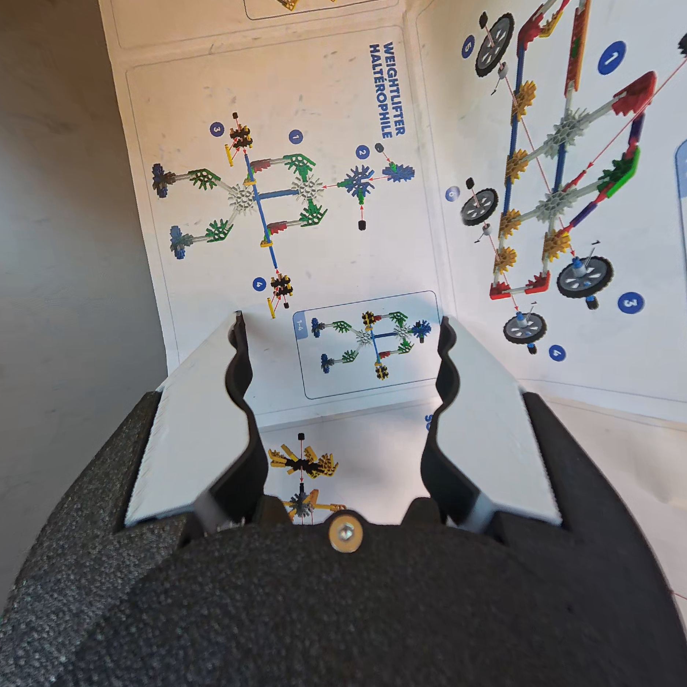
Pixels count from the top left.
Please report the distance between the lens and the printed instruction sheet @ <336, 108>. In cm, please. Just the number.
14.9

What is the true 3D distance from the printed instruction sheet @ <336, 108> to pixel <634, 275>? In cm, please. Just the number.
14.7

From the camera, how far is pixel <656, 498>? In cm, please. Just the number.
10.0

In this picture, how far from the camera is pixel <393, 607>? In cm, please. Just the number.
4.3

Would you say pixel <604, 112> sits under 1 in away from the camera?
no

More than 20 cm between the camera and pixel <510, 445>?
no

